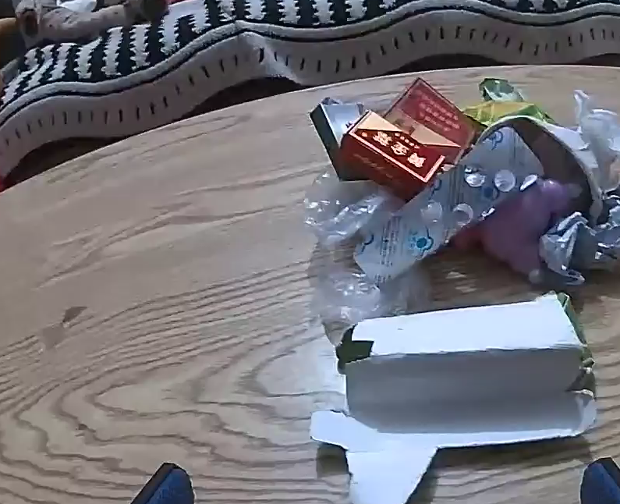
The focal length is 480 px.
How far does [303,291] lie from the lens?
0.904ft

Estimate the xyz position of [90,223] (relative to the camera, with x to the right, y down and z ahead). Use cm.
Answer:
(-19.4, -3.1, 39.1)

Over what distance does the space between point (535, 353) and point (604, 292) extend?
100mm

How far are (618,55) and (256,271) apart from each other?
3.534 feet

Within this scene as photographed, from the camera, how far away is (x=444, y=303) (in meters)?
0.25

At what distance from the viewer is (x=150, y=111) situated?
90.6 centimetres

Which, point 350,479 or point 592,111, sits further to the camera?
point 592,111

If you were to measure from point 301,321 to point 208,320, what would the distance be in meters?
0.06

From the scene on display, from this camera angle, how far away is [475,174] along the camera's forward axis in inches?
9.15

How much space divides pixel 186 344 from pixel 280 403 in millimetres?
72

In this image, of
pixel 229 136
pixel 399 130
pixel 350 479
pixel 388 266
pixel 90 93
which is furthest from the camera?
pixel 90 93

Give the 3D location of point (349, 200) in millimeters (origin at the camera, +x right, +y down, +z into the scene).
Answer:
(22, -30, 276)

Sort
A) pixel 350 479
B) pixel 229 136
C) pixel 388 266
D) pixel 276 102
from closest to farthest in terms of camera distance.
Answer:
pixel 350 479, pixel 388 266, pixel 229 136, pixel 276 102

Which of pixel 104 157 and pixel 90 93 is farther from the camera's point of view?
pixel 90 93

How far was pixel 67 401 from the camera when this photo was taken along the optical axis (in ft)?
0.81

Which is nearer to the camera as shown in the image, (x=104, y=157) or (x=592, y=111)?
(x=592, y=111)

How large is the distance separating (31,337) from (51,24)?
0.99 metres

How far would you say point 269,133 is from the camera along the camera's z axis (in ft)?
1.46

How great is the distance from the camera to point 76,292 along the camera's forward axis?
321 mm

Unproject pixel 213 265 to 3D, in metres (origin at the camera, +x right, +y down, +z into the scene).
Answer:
(-0.063, 0.008, 0.309)

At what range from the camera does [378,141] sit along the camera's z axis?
264 mm

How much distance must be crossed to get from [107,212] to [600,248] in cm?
37.8

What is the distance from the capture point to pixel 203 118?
51.0cm
